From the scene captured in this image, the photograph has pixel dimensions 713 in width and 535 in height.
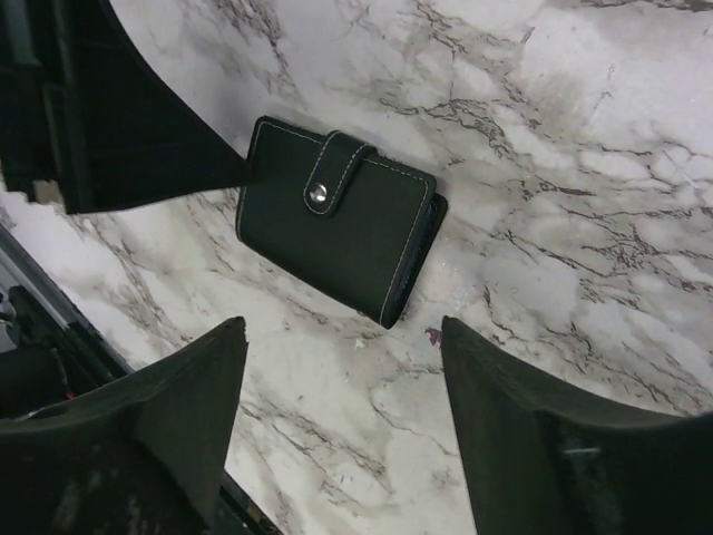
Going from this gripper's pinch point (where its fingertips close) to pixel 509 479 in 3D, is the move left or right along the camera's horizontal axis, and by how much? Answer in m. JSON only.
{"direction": "right", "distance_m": 0.033}

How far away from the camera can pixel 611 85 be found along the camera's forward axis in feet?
0.533

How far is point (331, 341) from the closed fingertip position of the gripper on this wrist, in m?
0.110

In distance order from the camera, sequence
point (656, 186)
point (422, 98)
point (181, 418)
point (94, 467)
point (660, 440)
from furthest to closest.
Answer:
point (422, 98), point (656, 186), point (181, 418), point (94, 467), point (660, 440)

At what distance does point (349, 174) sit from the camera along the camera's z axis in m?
0.206

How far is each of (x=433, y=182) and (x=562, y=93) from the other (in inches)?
2.40

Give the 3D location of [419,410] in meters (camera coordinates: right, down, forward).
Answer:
(0.032, 0.076, 0.236)

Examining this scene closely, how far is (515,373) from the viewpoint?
9.2cm

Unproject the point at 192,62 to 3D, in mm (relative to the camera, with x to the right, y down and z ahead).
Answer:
(-104, -128, 267)

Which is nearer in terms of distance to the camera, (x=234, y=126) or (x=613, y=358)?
(x=613, y=358)

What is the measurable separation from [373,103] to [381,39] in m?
0.028

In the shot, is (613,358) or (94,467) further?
(613,358)

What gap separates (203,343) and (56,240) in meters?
0.373

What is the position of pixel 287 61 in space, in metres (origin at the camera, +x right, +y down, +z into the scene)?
(-0.038, -0.111, 0.232)

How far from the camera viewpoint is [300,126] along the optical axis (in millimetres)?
236

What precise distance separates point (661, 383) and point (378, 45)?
7.57 inches

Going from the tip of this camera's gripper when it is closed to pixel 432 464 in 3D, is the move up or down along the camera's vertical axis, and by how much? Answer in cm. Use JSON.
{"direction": "down", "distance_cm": 8.7}

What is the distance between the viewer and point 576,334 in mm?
187

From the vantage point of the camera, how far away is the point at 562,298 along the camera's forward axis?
0.187 meters

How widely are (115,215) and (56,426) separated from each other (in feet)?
1.077

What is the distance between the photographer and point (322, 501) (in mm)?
289

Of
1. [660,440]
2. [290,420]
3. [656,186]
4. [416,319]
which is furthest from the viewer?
[290,420]

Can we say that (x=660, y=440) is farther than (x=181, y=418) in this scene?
No

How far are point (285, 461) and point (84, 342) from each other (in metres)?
0.247

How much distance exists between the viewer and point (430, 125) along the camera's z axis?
200 millimetres

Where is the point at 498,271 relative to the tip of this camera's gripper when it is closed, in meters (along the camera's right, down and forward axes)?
(0.069, -0.019, 0.050)

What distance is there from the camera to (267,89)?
9.55 inches
